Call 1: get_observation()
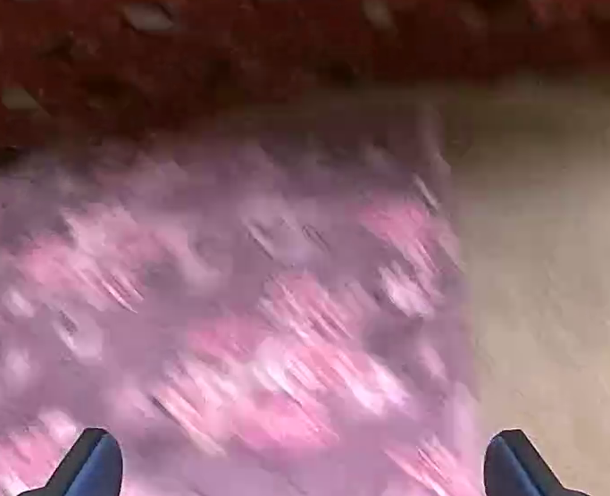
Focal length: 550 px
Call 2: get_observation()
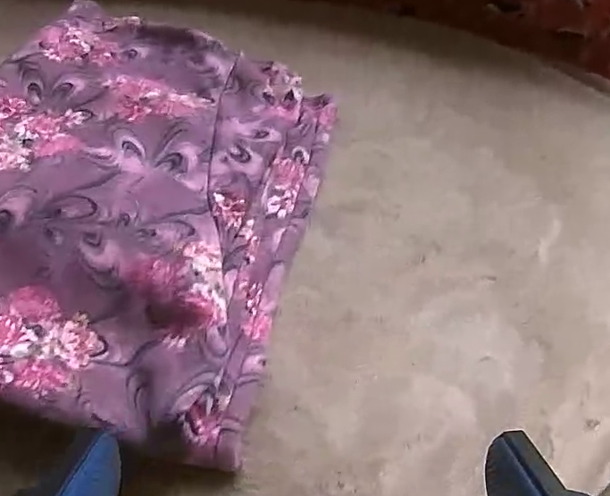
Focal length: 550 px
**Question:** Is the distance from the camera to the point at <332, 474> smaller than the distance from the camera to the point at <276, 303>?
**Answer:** yes

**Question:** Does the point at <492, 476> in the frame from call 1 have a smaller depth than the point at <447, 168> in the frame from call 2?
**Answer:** yes

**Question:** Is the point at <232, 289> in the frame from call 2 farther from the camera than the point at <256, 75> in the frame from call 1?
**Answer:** no

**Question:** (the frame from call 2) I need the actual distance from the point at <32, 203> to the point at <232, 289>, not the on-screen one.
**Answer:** 10.0 centimetres

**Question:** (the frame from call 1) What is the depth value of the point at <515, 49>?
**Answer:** 29.3 centimetres

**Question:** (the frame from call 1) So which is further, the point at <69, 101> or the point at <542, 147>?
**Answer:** the point at <69, 101>

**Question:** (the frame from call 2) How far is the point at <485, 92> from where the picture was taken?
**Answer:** 41.6 centimetres

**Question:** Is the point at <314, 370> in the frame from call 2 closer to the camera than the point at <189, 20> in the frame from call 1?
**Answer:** yes

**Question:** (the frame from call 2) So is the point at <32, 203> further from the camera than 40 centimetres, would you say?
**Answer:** no

